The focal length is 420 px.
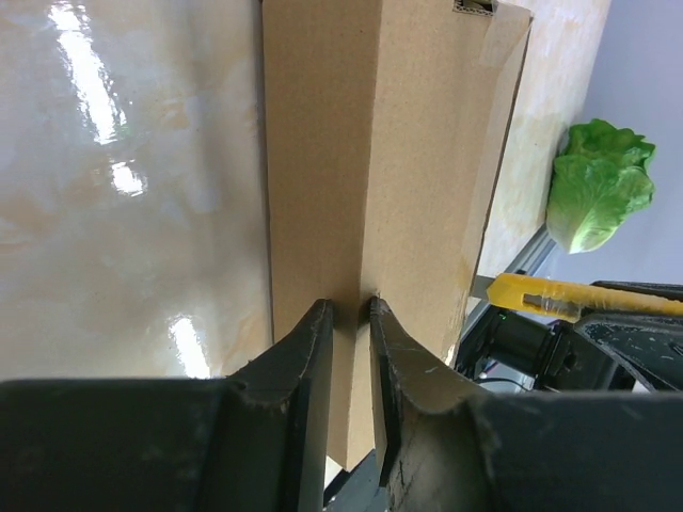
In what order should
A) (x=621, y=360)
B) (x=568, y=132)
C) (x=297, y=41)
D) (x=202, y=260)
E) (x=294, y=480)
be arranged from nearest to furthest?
(x=294, y=480), (x=297, y=41), (x=202, y=260), (x=621, y=360), (x=568, y=132)

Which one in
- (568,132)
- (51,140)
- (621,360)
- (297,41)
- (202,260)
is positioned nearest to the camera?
(51,140)

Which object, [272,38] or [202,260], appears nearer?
[272,38]

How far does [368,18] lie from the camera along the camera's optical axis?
0.103 metres

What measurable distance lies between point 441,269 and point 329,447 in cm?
9.2

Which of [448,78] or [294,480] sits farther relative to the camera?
[448,78]

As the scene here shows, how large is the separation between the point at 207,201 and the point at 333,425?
4.02 inches

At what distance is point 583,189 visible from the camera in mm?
492

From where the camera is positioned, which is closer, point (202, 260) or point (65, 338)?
point (65, 338)

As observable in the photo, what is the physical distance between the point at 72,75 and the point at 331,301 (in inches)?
3.80

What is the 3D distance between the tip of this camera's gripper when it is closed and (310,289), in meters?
0.017

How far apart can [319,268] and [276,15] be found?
80 mm

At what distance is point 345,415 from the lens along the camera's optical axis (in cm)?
16.3

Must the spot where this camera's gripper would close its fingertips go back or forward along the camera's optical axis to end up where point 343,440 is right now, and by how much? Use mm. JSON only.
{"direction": "forward", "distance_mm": 20}

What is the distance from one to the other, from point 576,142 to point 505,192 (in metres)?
0.178

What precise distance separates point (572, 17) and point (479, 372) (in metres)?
0.396

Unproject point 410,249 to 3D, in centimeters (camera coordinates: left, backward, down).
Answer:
(-2.3, -15.4, -0.3)

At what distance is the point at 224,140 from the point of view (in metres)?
0.137

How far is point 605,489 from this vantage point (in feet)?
0.094

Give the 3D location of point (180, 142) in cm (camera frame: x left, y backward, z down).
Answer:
(5.0, -12.5, -3.4)

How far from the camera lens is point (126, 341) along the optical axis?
133mm

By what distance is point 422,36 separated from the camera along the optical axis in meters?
0.115

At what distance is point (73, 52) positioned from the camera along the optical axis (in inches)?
3.81

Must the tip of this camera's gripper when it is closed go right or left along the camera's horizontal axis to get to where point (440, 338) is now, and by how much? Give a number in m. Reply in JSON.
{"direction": "right", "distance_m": 0.046}

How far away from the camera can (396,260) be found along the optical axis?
0.490ft

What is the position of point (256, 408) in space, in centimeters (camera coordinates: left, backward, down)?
(0.9, -4.2, 1.5)

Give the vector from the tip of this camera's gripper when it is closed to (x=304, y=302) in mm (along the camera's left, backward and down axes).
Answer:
(17, -10, -2)
